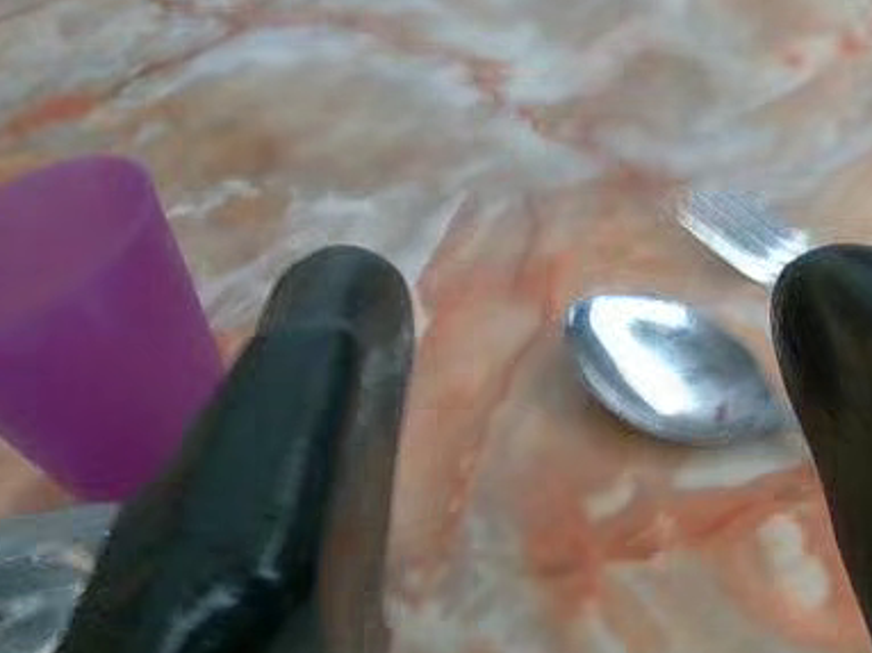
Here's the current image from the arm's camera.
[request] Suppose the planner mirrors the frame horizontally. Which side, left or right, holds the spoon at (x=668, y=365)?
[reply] left
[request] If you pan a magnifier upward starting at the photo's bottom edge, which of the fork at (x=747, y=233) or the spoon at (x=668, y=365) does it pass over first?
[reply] the spoon
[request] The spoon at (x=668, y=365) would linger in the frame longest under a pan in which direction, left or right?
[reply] right
